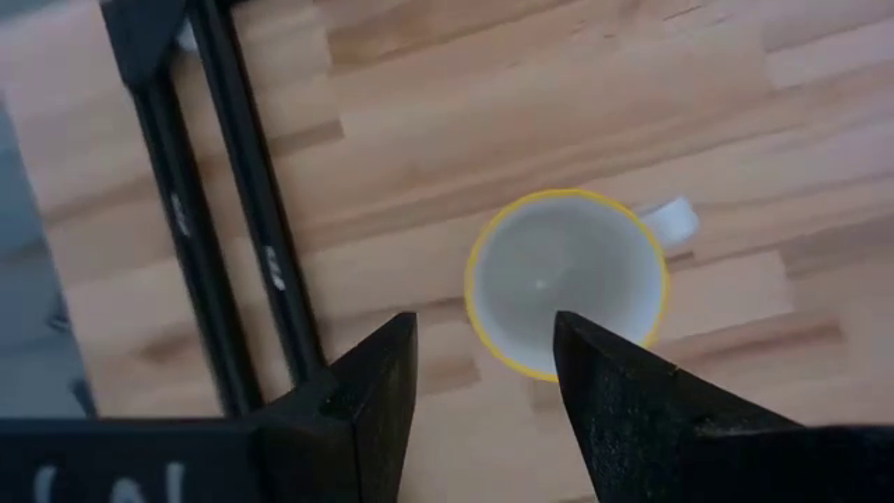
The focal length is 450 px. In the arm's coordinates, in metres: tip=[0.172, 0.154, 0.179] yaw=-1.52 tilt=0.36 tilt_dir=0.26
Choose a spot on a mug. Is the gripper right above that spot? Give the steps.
Mug: pixel (566, 256)
Spot straight below the gripper: (490, 298)
Error right in the image ≈ 0.034 m
Error up in the image ≈ 0.018 m
Image right, in the arm's axes = (cos(yaw), sin(yaw)) = (cos(-1.52), sin(-1.52)) = (0.051, -0.999)
Image up, in the arm's axes = (-sin(yaw), cos(yaw)) = (0.999, 0.051)
Move = error right · image right + error up · image up = 0.034 · (0.051, -0.999) + 0.018 · (0.999, 0.051) = (0.020, -0.033) m
Target = tip + move = (0.172, 0.154) + (0.020, -0.033) = (0.192, 0.121) m
Length of the move = √(0.020² + (-0.033)²) = 0.039 m
Lined up (within 0.02 m)? 0.039 ≥ 0.02, so no
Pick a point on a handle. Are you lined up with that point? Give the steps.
Handle: pixel (668, 217)
Spot straight below the gripper: (490, 298)
Error right in the image ≈ 0.079 m
Error up in the image ≈ 0.036 m
Image right, in the arm's axes = (cos(yaw), sin(yaw)) = (cos(-1.52), sin(-1.52)) = (0.051, -0.999)
Image up, in the arm's axes = (-sin(yaw), cos(yaw)) = (0.999, 0.051)
Move = error right · image right + error up · image up = 0.079 · (0.051, -0.999) + 0.036 · (0.999, 0.051) = (0.040, -0.077) m
Target = tip + move = (0.172, 0.154) + (0.040, -0.077) = (0.212, 0.077) m
Length of the move = √(0.040² + (-0.077)²) = 0.087 m
Lined up (within 0.02 m)? 0.087 ≥ 0.02, so no
